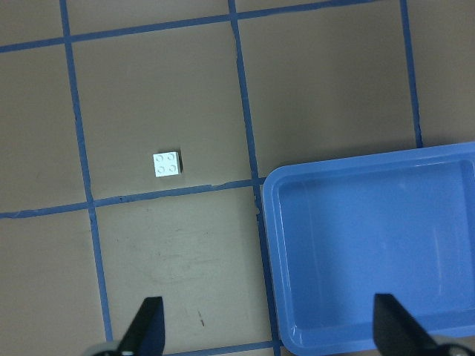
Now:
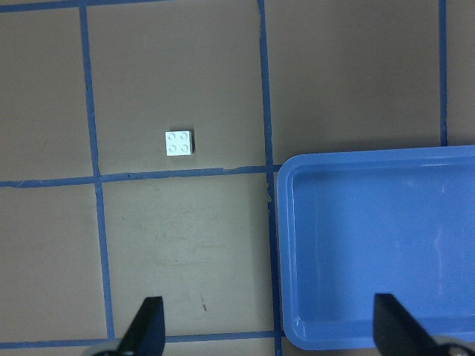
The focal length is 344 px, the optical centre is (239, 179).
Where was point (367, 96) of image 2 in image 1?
[342, 107]
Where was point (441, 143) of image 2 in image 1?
[417, 145]
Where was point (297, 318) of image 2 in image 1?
[294, 326]
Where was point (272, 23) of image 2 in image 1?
[247, 45]
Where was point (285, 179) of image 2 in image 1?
[270, 190]
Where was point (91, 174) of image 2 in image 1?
[85, 200]
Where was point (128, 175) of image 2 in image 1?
[120, 198]
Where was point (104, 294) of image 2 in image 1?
[103, 316]
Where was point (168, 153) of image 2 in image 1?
[157, 175]
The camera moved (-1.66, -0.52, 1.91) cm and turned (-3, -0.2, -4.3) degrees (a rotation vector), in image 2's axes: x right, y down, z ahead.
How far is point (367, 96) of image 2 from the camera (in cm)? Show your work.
Match in image 1: (342, 107)
Lens distortion: small
Without the rotation = (342, 107) rotated by (3, 0.2, 4.3) degrees = (350, 96)
Disparity in x = 350 − 367 = -17 px
Pixels from centre = 350 − 239 = 111 px
Depth = (focal length × move right − pixels from centre × move ahead) ÷ disparity = (344 × (-1.66) − 111 × 1.91) ÷ (-17) = (-571.04 − 212.01) ÷ (-17) = -783.05 ÷ (-17) = 46.1 cm
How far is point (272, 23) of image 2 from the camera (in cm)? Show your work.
Match in image 1: (247, 45)
Lens distortion: small
Without the rotation = (247, 45) rotated by (3, 0.2, 4.3) degrees = (259, 25)
Disparity in x = 259 − 272 = -13 px
Pixels from centre = 259 − 239 = 20 px
Depth = (focal length × move right − pixels from centre × move ahead) ÷ disparity = (344 × (-1.66) − 20 × 1.91) ÷ (-13) = (-571.04 − 38.2) ÷ (-13) = -609.24 ÷ (-13) = 46.9 cm
